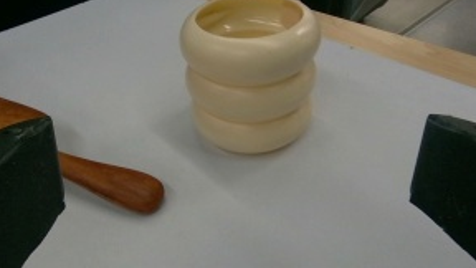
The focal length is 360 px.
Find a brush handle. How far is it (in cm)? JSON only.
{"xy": [124, 186], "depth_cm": 25.2}
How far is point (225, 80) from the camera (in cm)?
24.6
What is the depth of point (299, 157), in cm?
28.5
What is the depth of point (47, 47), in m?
0.469
